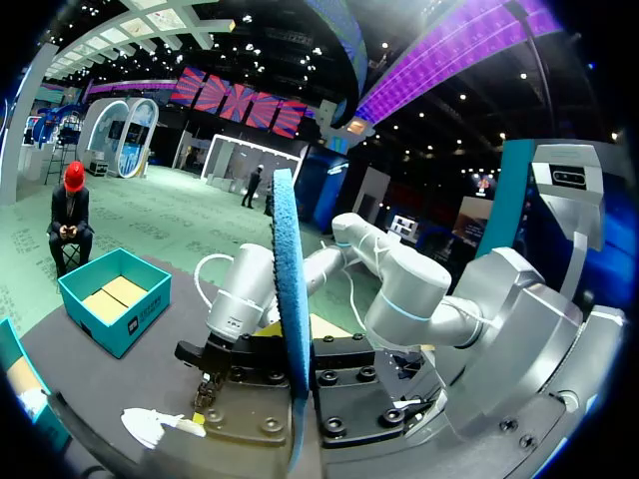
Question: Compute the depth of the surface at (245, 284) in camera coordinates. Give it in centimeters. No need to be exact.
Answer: 36 centimeters

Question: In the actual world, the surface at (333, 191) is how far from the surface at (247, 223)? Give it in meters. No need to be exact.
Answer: 2.96 meters

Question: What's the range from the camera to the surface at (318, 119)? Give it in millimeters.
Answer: 6205 millimeters

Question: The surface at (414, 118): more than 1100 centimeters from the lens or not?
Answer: No

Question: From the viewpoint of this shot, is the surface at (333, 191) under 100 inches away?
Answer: No

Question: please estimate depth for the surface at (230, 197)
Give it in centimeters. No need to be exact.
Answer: 663 centimeters

